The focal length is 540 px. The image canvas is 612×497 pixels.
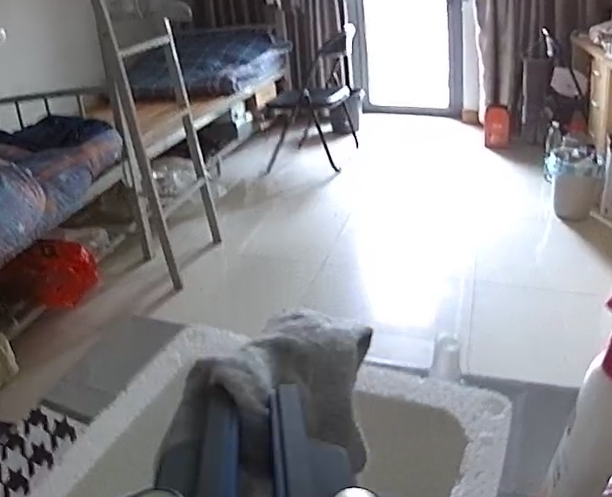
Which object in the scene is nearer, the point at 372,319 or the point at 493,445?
the point at 493,445

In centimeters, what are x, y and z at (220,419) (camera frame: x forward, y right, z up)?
(10.1, -1.7, -3.4)

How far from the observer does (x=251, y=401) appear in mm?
109

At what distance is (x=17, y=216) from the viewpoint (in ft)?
4.089

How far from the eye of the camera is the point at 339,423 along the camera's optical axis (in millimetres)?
132

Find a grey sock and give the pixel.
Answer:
[295,374]

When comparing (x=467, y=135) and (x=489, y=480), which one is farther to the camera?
(x=467, y=135)

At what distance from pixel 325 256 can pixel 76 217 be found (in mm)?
1173

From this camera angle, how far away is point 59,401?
1.480ft

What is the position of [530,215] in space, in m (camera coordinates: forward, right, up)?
(2.371, 1.068, 0.162)

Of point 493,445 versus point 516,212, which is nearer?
point 493,445

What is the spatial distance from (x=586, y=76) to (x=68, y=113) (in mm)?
2917

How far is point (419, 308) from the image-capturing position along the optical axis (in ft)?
5.971

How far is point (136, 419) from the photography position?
0.228 metres

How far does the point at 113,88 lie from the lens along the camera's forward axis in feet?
5.850

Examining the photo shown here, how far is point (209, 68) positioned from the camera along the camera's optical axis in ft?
9.970

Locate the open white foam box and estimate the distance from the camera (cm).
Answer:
(479, 435), 20.5 cm

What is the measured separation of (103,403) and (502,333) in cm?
148.8

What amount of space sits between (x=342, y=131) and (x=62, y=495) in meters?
3.318
